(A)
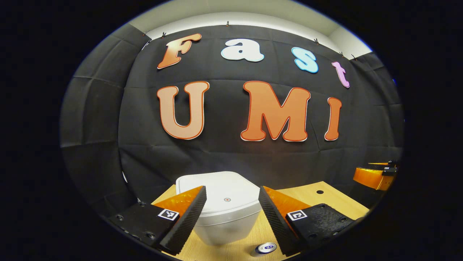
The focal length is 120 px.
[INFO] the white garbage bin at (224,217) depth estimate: 7.5 inches.
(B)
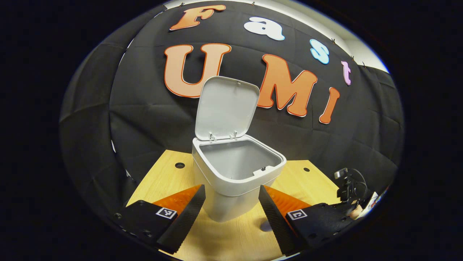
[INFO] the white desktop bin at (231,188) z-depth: 8.0 inches.
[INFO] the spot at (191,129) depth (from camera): 26.0 inches.
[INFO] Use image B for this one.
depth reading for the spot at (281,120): 25.3 inches.
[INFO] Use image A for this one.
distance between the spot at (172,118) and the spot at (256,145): 19.3 inches.
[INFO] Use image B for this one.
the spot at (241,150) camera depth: 18.8 inches.
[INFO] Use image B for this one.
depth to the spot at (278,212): 3.0 inches.
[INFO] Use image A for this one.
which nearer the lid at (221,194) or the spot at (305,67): The lid at (221,194).
